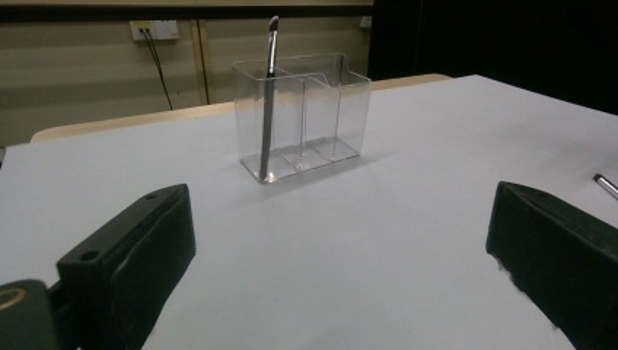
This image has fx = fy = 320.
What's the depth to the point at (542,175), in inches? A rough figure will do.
Approx. 13 inches.
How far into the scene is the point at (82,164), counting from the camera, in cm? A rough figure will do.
Approx. 32 centimeters.
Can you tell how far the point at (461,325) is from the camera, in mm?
Approx. 187 millimeters.
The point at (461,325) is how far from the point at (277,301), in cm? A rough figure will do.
Approx. 11 centimeters.
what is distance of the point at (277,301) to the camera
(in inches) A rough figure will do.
Approx. 8 inches.
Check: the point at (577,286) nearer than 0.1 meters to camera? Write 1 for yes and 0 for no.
1
